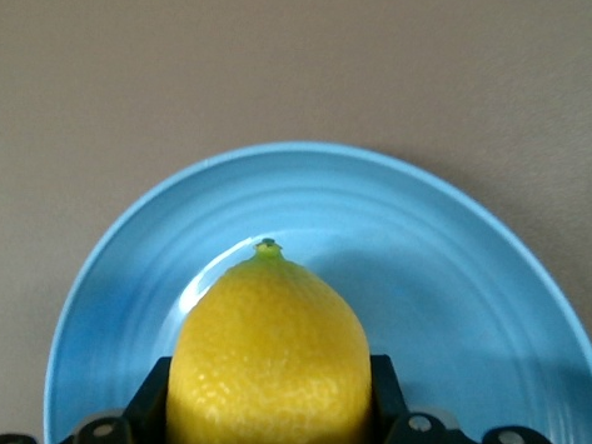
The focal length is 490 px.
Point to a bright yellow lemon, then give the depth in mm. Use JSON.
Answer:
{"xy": [265, 373], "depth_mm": 120}

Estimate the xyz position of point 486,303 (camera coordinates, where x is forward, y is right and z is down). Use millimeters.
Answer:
(154, 61, 26)

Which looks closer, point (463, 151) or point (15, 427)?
point (463, 151)

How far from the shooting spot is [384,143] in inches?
7.05

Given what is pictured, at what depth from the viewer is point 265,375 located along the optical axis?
12.0cm

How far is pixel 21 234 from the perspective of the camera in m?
0.23

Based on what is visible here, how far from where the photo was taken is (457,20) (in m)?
0.17

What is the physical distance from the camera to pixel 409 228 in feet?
0.53

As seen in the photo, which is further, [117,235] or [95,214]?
[95,214]

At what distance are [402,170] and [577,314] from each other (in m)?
0.08

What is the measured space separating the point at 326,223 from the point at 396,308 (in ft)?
0.12

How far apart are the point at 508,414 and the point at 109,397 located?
0.14 metres

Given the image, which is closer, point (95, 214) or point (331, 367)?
point (331, 367)

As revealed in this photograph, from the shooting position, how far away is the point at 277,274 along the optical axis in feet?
0.46

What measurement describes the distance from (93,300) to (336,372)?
4.10 inches

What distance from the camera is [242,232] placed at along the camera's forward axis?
0.590 feet

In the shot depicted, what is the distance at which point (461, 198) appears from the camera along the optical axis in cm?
14.7

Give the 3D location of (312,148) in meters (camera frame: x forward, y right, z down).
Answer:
(0.157, 0.005, -0.024)

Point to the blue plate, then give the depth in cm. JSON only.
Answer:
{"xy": [466, 272], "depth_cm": 15.5}
